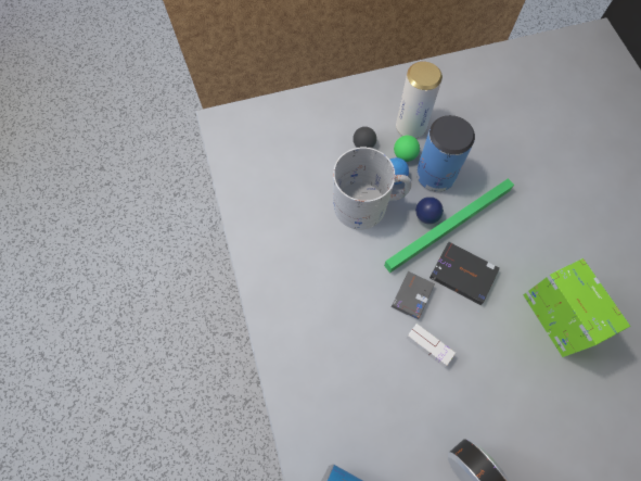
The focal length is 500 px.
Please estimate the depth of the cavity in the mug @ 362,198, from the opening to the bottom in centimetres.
10.0 cm.

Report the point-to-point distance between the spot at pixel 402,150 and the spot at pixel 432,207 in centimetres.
11.2 cm.

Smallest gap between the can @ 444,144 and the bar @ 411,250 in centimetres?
4.5 cm.

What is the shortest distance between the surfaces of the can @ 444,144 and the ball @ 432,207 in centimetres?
2.4 cm.

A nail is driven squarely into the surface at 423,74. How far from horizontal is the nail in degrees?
90 degrees.

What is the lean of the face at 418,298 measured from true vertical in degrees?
90 degrees.

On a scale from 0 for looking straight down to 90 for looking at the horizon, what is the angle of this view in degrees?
22 degrees.

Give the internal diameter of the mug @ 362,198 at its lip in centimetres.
8.5 cm.

